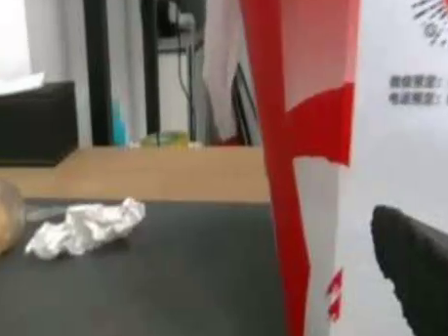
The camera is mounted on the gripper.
Measured from the camera, is the surface at column 23, row 310 farther than the crumpled tissue near column 84, row 226?
(A) No
(B) Yes
(A)
How far is the crumpled tissue near column 84, row 226 to the surface at column 23, row 310?
(A) 10.4 centimeters
(B) 6.6 centimeters
(A)
Estimate the distance from the camera to the surface at column 392, row 13.
(A) 23.5 centimeters
(B) 6.6 centimeters
(C) 3.5 centimeters
(D) 12.4 centimeters
(A)
